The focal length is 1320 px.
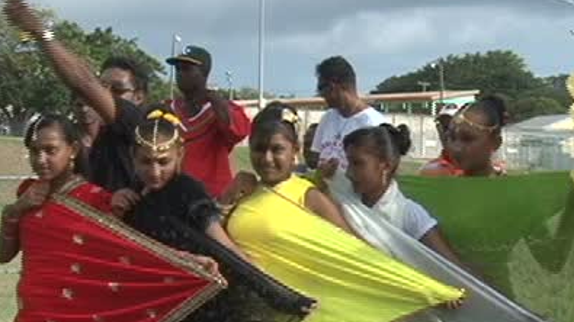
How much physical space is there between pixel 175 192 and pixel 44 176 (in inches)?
22.4

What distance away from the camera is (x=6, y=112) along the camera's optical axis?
7874 centimetres

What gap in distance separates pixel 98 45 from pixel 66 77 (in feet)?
222

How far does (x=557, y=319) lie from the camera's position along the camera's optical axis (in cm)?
471

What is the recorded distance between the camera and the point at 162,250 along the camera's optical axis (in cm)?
476

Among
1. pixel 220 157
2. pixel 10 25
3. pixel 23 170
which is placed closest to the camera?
pixel 10 25

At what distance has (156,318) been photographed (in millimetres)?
4750

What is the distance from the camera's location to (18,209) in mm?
5053

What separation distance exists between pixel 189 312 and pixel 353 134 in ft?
3.04

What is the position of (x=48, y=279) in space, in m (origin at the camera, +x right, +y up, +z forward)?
(-0.89, -0.44, 4.95)

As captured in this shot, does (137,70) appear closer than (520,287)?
No

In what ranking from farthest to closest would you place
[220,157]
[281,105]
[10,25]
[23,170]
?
[23,170] > [220,157] > [281,105] > [10,25]

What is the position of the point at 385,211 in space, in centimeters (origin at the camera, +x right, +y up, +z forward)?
(37, -19, 495)

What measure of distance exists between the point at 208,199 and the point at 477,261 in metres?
1.02

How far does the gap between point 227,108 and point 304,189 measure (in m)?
1.53

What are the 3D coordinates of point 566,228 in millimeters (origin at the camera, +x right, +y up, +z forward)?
(988, -239, 4667)

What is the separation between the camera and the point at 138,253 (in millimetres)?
4806

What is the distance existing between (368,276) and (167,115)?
0.93 metres

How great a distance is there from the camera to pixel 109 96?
5.00 meters

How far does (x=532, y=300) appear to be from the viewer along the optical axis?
4.74m

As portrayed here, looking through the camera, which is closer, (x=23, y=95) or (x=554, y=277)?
(x=554, y=277)

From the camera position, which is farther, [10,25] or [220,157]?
[220,157]

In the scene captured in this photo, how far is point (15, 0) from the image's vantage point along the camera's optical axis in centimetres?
423
